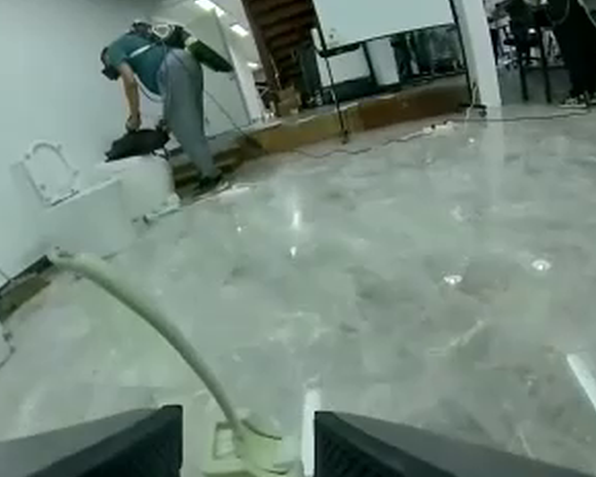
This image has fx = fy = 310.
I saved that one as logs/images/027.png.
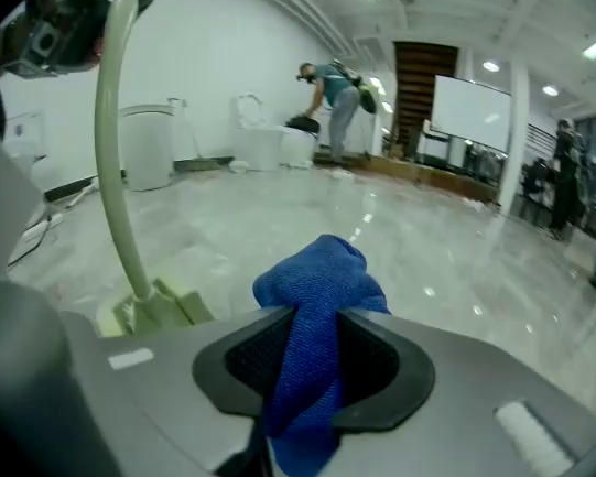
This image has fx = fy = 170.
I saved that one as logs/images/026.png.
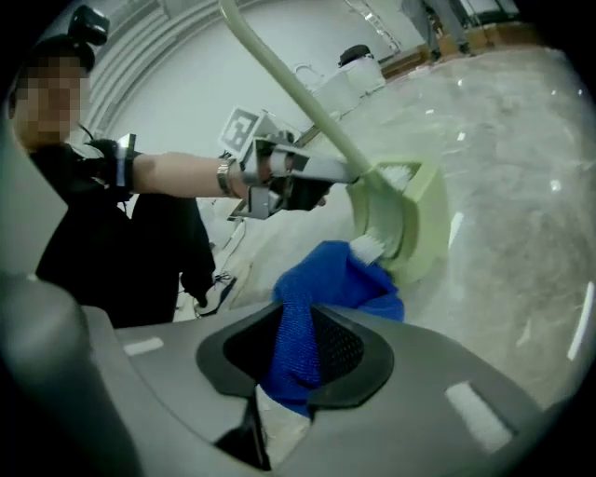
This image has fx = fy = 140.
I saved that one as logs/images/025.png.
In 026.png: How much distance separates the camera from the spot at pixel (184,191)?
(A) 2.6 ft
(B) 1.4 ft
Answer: A
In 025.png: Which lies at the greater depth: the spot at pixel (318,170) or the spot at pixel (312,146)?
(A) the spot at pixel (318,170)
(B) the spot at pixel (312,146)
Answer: B
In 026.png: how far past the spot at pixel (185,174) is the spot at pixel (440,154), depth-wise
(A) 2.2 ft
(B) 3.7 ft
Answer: B
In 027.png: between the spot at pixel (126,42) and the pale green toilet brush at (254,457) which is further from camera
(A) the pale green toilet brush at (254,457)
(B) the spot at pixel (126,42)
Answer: B
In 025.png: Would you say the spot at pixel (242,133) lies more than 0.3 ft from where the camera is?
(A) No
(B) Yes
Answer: B
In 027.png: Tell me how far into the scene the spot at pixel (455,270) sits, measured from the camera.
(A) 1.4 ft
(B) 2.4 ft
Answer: B
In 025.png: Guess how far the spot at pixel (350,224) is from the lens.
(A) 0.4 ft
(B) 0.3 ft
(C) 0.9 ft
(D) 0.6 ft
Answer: C
